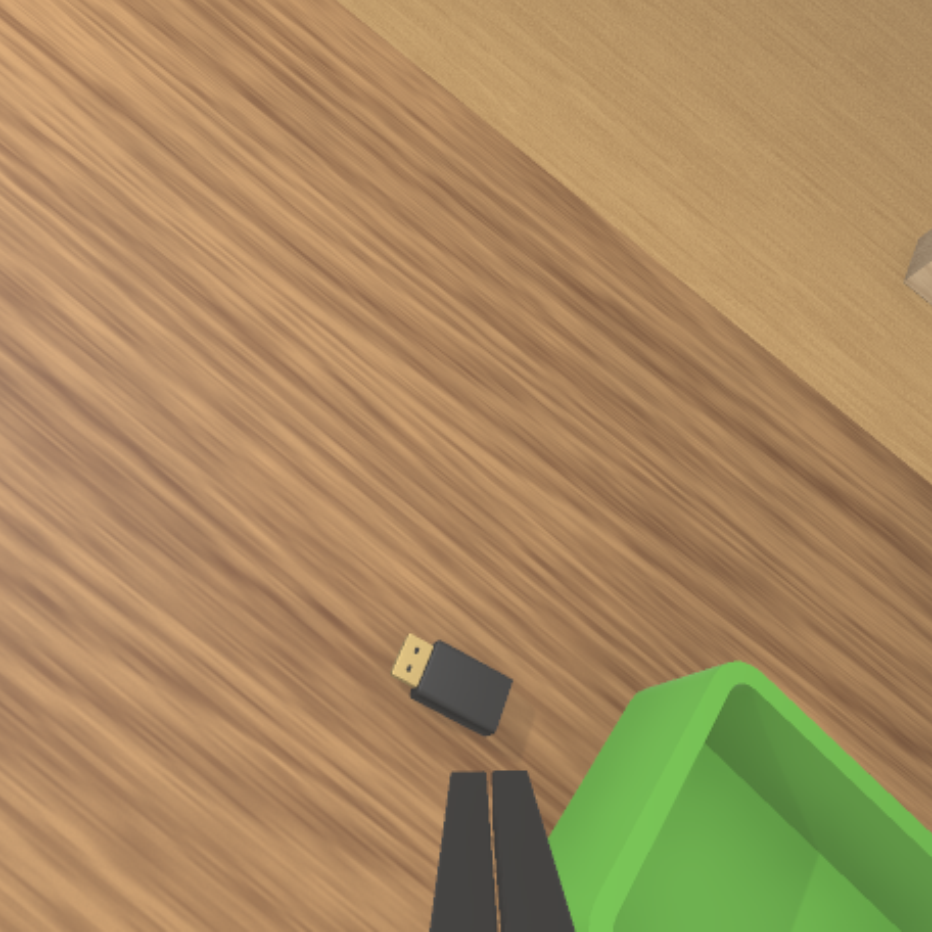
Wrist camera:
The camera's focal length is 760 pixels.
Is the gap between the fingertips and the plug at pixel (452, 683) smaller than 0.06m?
No

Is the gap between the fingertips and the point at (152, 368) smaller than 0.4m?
Yes

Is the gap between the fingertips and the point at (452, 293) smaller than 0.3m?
Yes

